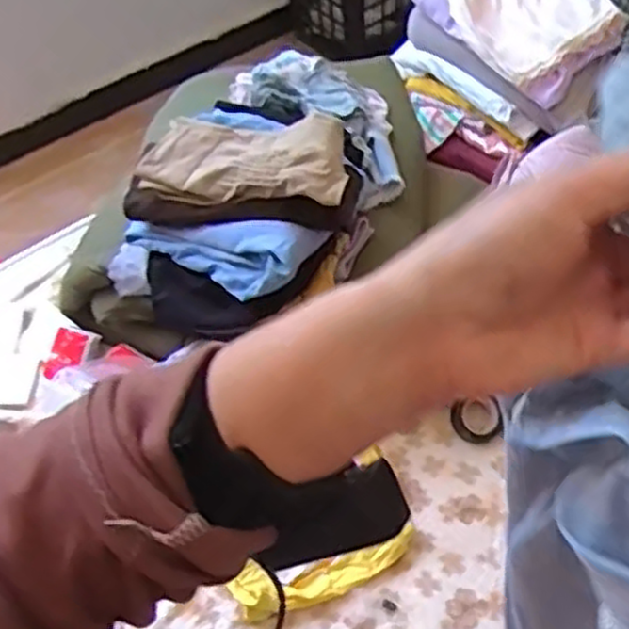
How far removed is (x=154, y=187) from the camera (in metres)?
0.929

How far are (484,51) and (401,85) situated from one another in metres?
0.161

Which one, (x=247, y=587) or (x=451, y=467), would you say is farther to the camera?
(x=451, y=467)

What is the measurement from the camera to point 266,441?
283 mm

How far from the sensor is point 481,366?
26.1 cm

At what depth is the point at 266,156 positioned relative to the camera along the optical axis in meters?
0.891

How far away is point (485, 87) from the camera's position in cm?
120.8

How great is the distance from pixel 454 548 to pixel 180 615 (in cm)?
32.6

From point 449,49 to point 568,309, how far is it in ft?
3.484

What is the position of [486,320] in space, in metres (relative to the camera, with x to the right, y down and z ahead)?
(0.060, 0.002, 0.253)

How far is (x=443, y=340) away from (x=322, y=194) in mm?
613

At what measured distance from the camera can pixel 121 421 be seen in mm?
294

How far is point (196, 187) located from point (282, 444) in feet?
2.218

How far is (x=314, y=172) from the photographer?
2.783 ft

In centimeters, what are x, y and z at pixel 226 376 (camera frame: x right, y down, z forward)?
(-3.2, 2.4, 28.9)

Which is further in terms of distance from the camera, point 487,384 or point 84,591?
point 84,591

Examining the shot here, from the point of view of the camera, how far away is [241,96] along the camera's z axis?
108.9 centimetres

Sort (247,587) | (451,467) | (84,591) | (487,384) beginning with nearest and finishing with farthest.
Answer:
(487,384)
(84,591)
(247,587)
(451,467)

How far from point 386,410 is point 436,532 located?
0.683 meters

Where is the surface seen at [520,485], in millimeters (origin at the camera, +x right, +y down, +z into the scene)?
(170, 141, 588)

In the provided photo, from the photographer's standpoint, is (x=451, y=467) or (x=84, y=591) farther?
(x=451, y=467)

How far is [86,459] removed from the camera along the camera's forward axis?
297 mm

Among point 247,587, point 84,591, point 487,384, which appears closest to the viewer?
point 487,384
